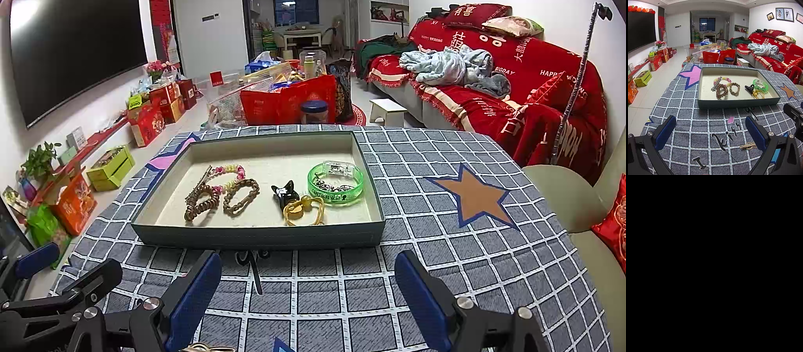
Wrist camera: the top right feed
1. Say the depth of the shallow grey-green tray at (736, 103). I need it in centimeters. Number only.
22.2
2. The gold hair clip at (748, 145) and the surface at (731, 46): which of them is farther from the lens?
surface at (731, 46)
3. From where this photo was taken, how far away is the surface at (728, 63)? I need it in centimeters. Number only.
76.8
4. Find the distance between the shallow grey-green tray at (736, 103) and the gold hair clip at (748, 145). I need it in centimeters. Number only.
11.7
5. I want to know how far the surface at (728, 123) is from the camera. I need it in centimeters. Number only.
19.4
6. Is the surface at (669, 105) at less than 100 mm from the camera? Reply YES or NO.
NO
